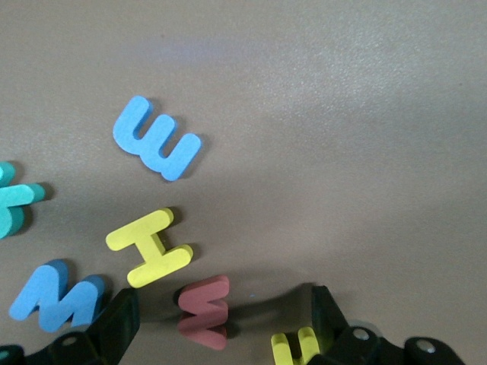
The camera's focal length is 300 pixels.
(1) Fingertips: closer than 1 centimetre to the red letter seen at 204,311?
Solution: no
